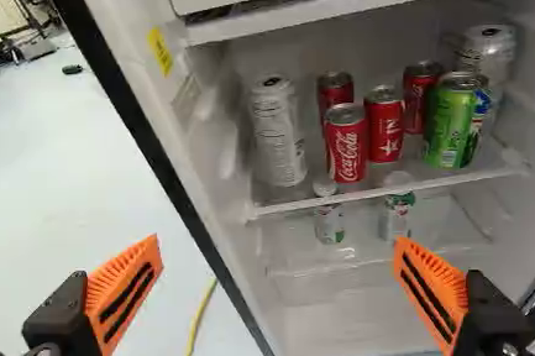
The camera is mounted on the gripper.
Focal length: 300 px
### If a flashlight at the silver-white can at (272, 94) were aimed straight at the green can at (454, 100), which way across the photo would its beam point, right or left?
Right

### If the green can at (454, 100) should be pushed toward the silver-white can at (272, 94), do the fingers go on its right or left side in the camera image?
Right

